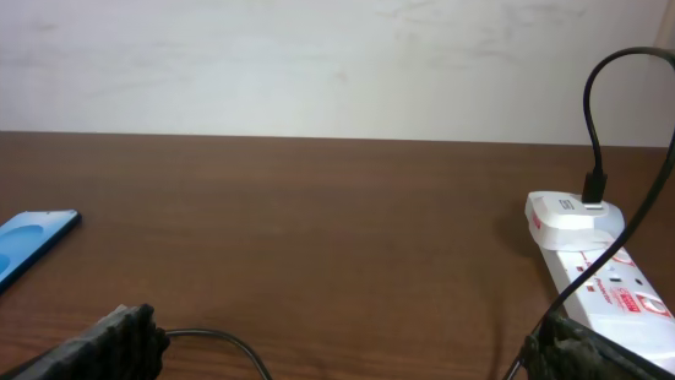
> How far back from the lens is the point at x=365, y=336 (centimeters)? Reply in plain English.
Depth: 30.3 cm.
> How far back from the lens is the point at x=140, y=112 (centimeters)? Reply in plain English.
Depth: 66.4 cm.
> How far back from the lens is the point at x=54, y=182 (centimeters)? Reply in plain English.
Depth: 54.1 cm.
